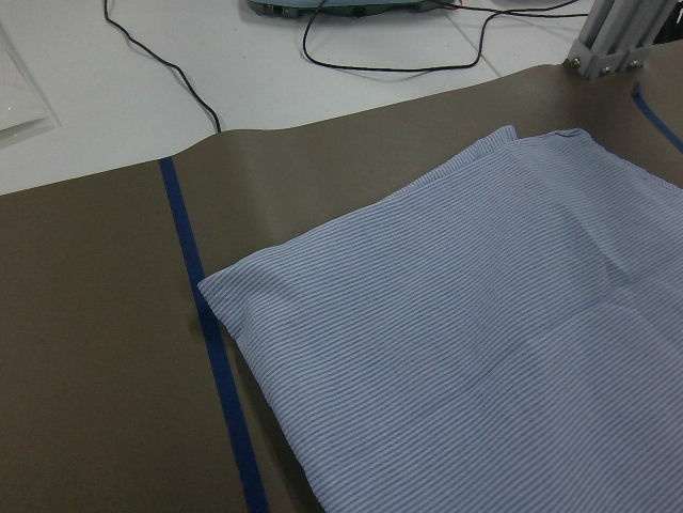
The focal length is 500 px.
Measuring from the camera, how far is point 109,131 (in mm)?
536

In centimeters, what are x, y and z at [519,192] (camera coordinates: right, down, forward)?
(13.1, -4.9, 36.8)

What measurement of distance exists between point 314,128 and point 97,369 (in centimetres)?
23.5

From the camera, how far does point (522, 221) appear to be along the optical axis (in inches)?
13.92

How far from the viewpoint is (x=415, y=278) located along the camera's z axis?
32.4 centimetres

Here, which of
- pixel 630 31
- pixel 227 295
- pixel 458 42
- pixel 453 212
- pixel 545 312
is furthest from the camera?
pixel 458 42

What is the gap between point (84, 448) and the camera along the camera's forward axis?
26.0 cm

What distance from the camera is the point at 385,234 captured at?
1.086 ft

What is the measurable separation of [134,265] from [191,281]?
39 mm

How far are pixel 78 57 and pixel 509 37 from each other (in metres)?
0.55

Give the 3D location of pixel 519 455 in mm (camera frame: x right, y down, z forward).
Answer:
(95, 105, 265)

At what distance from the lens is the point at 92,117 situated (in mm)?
547

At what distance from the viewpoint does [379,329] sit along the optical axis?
30.1 cm

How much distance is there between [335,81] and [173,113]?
193 mm

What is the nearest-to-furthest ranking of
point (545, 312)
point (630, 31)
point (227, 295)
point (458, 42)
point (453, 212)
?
1. point (227, 295)
2. point (545, 312)
3. point (453, 212)
4. point (630, 31)
5. point (458, 42)

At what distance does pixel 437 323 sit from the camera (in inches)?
12.17

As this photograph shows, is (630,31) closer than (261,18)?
Yes

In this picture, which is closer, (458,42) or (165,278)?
(165,278)

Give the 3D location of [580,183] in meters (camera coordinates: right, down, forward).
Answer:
(0.181, -0.058, 0.378)

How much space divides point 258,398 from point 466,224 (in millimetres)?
183

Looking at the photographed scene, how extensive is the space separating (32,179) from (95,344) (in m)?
0.29

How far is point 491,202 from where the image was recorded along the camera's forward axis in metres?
0.36

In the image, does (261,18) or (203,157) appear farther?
(261,18)
